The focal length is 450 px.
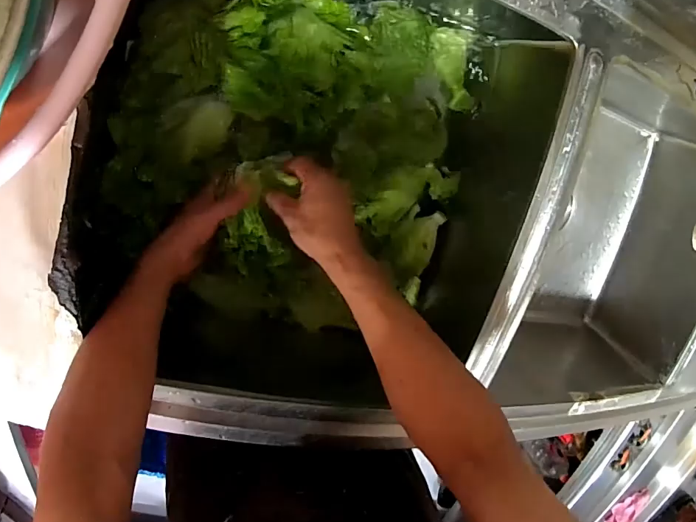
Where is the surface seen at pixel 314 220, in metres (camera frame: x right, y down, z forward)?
(-0.035, -0.041, 0.468)

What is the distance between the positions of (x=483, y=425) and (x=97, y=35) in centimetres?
41.1

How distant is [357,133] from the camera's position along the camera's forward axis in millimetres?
565

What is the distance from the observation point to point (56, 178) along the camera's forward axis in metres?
0.312

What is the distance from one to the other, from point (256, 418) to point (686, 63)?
0.661 metres

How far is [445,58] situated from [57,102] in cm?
48.8

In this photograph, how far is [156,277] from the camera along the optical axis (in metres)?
0.436

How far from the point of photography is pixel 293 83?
0.494 metres

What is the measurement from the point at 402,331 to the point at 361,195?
0.719 feet

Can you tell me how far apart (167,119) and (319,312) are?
32.6 cm

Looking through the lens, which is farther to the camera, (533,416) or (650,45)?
(533,416)

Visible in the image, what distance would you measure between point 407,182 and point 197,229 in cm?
27.7

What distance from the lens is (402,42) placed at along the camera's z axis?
0.499 metres

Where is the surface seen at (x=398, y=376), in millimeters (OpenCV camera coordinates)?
(48, 111, 424)

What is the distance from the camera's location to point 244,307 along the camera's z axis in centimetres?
59.2

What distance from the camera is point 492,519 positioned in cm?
30.2

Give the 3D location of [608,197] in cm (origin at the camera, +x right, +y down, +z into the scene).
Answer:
(53.7, -11.5, 81.7)

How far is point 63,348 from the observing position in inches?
15.41

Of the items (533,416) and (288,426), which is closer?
(288,426)

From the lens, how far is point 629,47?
1.270 feet
